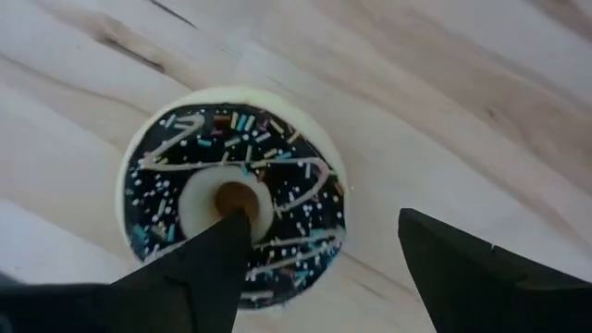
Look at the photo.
The end effector points straight at the chocolate donut @ <235, 189> after shifting 0.03 m left and 0.01 m up.
